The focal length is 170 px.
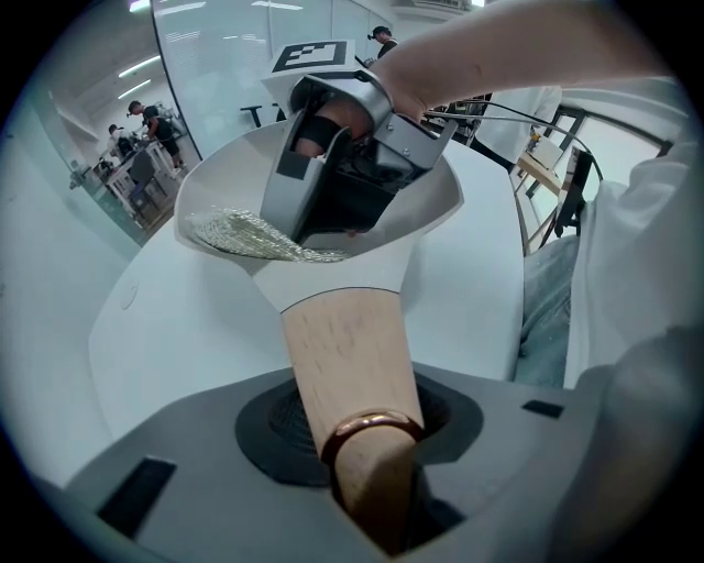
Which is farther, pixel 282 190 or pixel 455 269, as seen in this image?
pixel 455 269

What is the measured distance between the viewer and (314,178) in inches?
3.63

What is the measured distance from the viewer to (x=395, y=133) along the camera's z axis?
9.0cm

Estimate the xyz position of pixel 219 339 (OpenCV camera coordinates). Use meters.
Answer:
(-0.144, 0.064, 0.143)

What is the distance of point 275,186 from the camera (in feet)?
0.297

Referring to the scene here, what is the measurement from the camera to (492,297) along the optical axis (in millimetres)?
186

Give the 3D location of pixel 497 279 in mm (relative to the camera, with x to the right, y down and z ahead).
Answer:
(208, 0, 199)

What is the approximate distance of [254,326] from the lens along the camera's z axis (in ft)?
0.499

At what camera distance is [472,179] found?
33.3 centimetres

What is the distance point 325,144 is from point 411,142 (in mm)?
60

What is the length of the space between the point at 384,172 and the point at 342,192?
36mm

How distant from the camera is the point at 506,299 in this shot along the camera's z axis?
0.186 metres

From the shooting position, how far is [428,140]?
0.301ft

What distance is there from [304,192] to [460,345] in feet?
0.677

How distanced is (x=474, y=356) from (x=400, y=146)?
0.704 feet

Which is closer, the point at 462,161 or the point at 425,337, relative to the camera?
the point at 425,337

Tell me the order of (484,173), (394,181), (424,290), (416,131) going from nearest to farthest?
(416,131), (394,181), (424,290), (484,173)

